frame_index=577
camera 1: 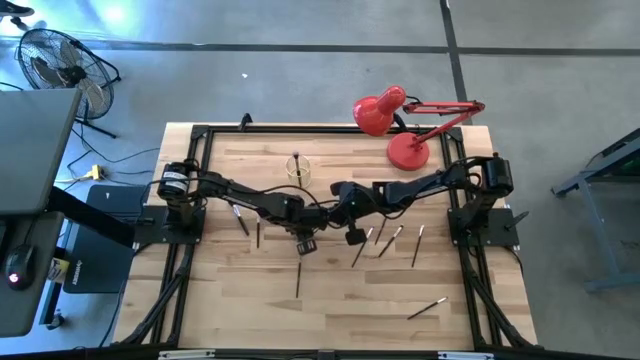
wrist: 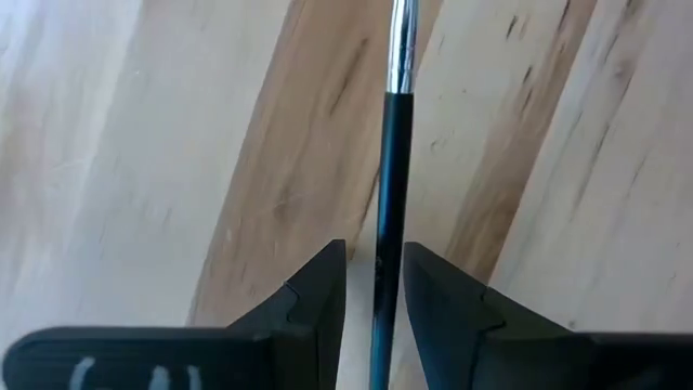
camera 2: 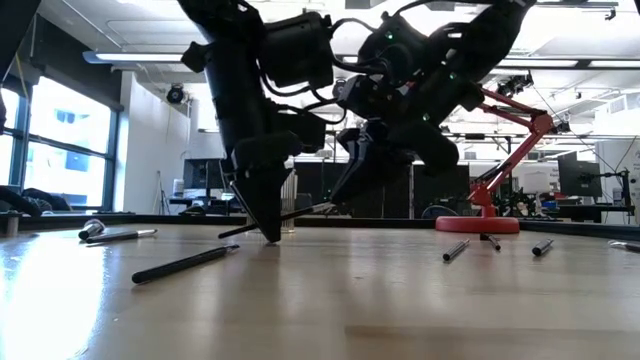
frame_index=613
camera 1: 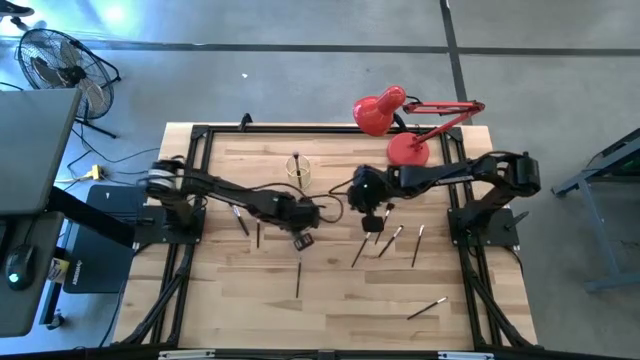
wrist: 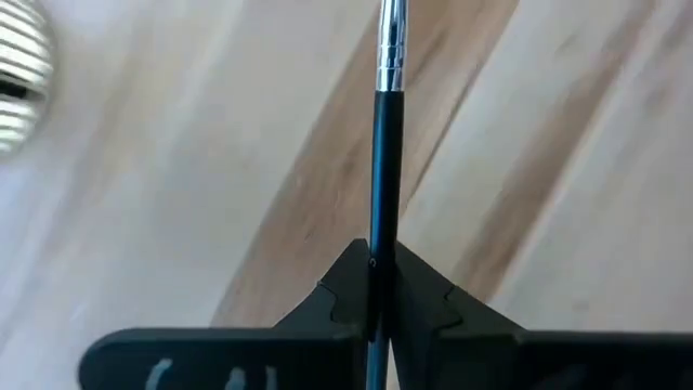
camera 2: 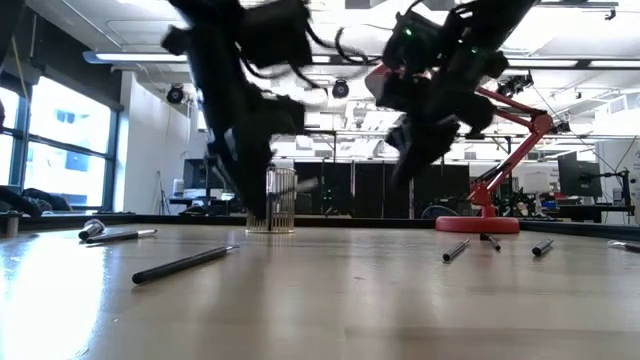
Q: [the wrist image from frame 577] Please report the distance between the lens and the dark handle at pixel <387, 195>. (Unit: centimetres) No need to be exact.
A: 9cm
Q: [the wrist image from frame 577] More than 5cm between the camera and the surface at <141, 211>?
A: Yes
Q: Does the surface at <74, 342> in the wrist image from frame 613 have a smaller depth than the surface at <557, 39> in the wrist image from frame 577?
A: No
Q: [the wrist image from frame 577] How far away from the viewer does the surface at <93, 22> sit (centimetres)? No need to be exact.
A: 11cm
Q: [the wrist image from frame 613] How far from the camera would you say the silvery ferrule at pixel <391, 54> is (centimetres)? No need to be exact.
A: 8cm
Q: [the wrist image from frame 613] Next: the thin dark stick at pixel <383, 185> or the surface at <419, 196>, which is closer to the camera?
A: The thin dark stick at pixel <383, 185>
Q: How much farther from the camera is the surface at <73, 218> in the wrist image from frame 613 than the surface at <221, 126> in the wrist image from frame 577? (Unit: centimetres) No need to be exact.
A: 2cm
